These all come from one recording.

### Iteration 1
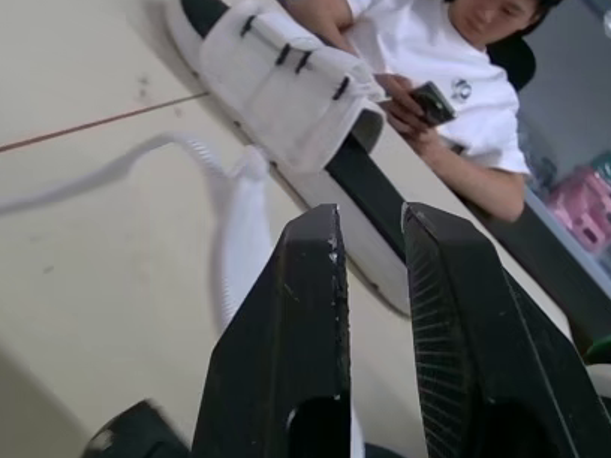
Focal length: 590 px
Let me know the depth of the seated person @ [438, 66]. ~115.2 centimeters
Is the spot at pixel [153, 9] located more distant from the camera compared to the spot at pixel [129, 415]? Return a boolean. true
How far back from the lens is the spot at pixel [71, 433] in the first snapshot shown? ~16.6 centimeters
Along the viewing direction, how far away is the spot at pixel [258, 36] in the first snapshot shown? ~34.4 centimeters

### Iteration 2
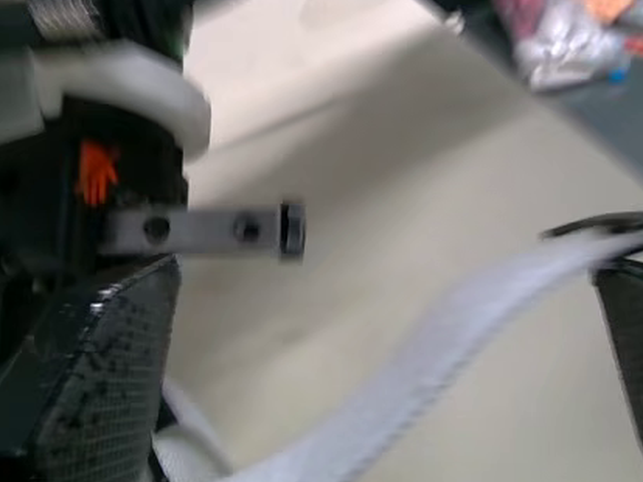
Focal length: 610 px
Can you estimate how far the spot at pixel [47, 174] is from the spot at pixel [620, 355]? ~10.6 centimeters
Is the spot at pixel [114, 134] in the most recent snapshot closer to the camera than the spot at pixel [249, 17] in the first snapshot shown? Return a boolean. true
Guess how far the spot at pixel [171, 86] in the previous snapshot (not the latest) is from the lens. ~33.4 centimeters
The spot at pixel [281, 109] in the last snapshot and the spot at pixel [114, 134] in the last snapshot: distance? ~13.7 centimeters
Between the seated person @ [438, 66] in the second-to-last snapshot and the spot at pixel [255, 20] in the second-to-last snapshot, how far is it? ~88.5 centimeters
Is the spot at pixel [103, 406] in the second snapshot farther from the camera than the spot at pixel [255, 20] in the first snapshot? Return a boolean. false
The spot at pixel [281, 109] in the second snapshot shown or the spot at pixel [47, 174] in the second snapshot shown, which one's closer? the spot at pixel [47, 174] in the second snapshot shown
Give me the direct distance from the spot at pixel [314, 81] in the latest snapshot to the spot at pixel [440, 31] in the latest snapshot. ~6.2 centimeters
